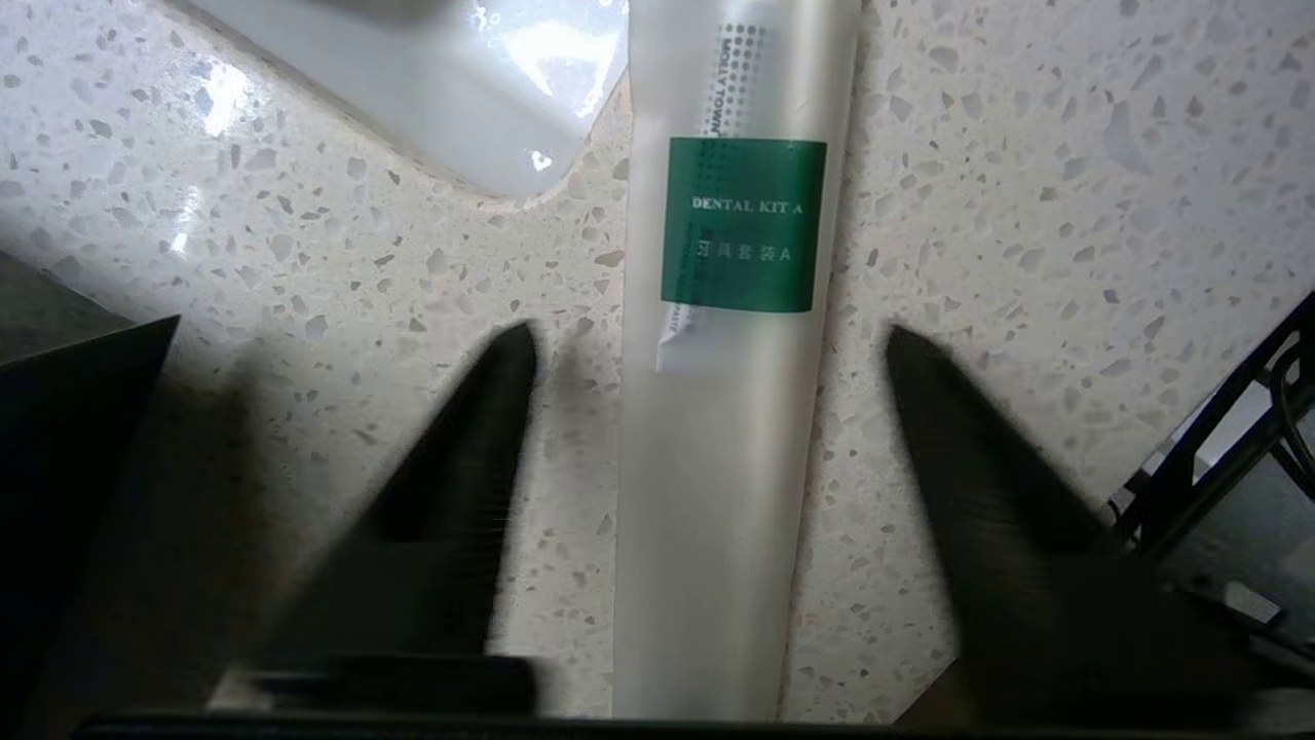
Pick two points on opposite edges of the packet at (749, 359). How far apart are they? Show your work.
Actual size ~ 3.6 cm
Edges: (622, 356), (820, 361)
Apparent size = sqrt((820 - 622)**2 + (361 - 356)**2) = 198 px
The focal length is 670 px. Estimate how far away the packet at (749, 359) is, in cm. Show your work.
Distance = focal length * actual size / apparent size = 670 * 3.6 / 198 = 12.2 cm
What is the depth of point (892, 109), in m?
0.12
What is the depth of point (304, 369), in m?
0.14
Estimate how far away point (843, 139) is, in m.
0.11
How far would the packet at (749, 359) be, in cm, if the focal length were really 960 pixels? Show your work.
Distance = focal length * actual size / apparent size = 960 * 3.6 / 198 = 17.5 cm
